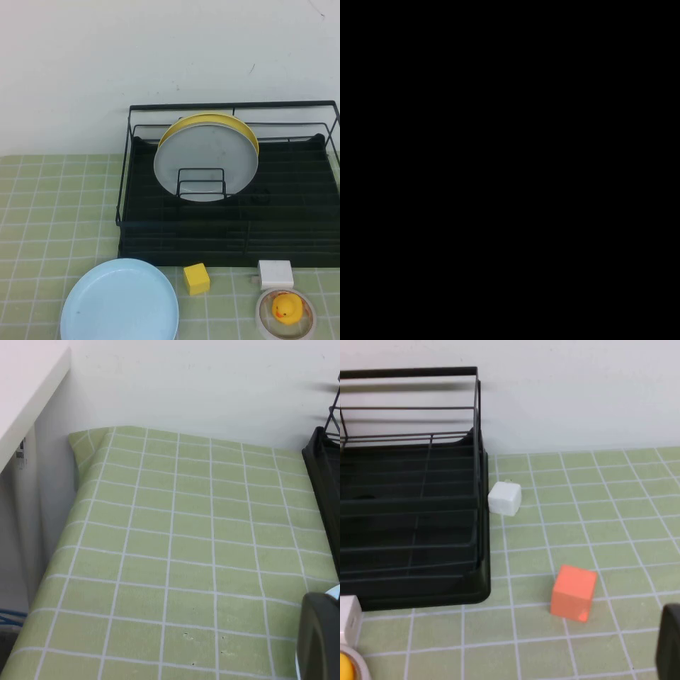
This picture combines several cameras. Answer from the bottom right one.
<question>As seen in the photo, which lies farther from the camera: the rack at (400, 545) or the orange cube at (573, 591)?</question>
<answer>That's the rack.</answer>
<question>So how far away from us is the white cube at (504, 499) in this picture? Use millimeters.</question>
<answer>Looks like 546 mm.</answer>
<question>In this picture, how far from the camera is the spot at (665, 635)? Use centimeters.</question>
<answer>The depth is 11.1 cm.</answer>
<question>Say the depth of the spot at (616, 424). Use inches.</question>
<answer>27.0 in.</answer>
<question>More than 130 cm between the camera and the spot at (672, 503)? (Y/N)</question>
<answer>N</answer>
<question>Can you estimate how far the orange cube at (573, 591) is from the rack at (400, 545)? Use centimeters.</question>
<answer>It comes to 20.6 cm.</answer>
